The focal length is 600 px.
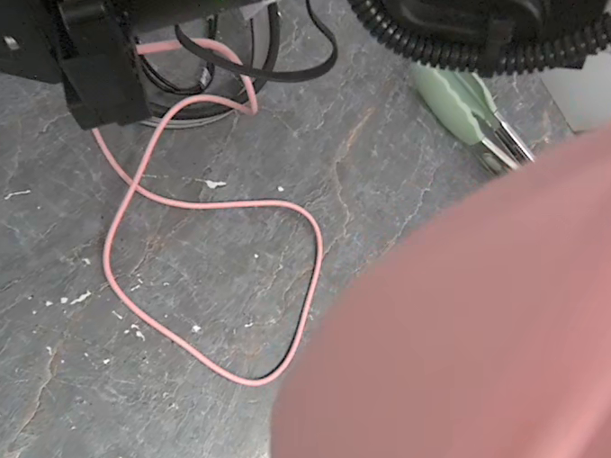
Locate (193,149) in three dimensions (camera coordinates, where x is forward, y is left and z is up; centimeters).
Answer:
(45.5, 8.4, 5.5)

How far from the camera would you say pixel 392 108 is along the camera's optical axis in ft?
1.845

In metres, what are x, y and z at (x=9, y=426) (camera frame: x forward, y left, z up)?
(0.351, 0.174, -0.108)

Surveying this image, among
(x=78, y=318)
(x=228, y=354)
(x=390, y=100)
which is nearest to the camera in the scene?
(x=78, y=318)

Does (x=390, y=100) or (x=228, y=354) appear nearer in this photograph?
(x=228, y=354)

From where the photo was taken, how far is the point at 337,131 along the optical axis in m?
0.525

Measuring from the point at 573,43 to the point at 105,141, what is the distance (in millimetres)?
318

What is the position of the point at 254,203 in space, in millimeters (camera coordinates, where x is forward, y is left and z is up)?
(464, 40, 17)

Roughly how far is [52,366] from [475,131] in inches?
16.08

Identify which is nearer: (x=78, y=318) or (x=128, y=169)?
(x=78, y=318)

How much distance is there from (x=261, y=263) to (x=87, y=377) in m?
0.145

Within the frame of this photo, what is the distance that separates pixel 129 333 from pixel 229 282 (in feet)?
0.261

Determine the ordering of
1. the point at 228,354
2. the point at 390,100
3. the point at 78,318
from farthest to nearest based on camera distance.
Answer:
the point at 390,100, the point at 228,354, the point at 78,318

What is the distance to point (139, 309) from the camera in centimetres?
40.4

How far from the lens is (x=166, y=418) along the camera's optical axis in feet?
1.292

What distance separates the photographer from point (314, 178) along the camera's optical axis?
1.641ft

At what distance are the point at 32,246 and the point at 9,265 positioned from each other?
0.059 ft

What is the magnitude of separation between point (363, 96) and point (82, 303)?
0.297 m

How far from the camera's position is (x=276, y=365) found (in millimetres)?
440

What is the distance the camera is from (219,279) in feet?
1.432

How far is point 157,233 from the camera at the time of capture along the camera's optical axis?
42.4 centimetres

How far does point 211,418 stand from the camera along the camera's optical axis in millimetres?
408
